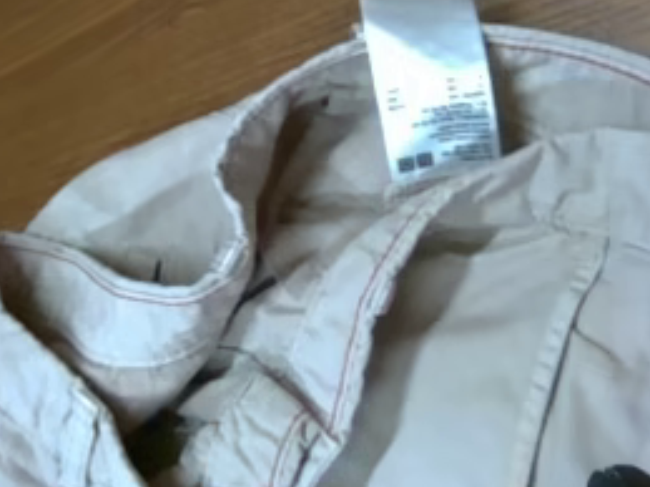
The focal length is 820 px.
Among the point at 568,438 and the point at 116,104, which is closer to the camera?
the point at 568,438

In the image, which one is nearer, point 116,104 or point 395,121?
point 395,121

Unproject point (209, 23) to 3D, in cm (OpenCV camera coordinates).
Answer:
(-5.3, -10.1, 36.8)

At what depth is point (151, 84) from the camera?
0.387 metres

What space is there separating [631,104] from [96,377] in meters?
0.212

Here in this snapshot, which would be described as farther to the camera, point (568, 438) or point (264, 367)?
point (264, 367)

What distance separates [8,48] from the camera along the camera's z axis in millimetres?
448

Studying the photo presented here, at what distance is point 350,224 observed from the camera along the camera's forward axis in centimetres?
30.1

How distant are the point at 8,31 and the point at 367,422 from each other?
30.8cm

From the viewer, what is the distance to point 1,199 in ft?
1.463

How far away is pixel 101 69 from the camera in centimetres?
40.6

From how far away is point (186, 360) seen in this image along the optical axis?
30.1 cm

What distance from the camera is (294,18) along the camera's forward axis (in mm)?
343

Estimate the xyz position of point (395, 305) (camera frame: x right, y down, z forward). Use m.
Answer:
(0.025, 0.022, 0.294)

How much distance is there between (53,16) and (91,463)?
249 millimetres

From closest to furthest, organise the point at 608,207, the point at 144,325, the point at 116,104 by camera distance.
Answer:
the point at 608,207 < the point at 144,325 < the point at 116,104

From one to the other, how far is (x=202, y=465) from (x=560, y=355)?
0.136 metres

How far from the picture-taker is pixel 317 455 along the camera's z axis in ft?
0.906

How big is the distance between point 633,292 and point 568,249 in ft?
0.076

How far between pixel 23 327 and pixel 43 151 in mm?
138

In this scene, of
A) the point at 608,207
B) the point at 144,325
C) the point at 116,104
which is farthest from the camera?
the point at 116,104

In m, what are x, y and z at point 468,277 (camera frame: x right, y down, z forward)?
(0.048, 0.011, 0.282)

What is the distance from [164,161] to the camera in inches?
13.82
